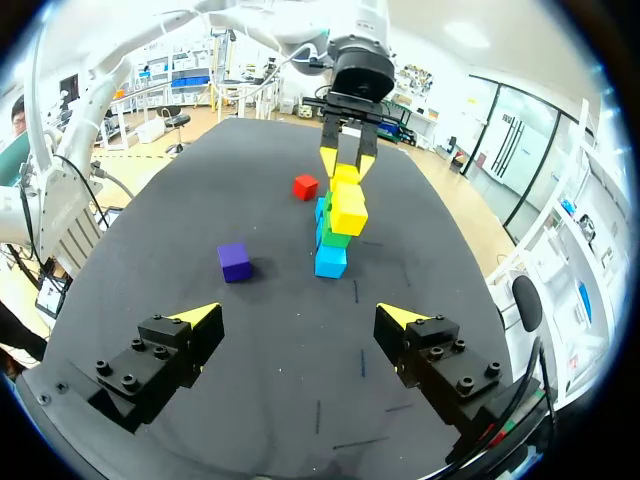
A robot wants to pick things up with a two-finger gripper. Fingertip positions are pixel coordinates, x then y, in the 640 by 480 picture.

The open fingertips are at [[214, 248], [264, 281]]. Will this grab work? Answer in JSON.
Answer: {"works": true}

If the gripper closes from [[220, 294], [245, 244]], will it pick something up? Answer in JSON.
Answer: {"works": true}

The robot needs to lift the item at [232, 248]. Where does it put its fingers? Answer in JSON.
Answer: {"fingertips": [[212, 272], [255, 261]]}

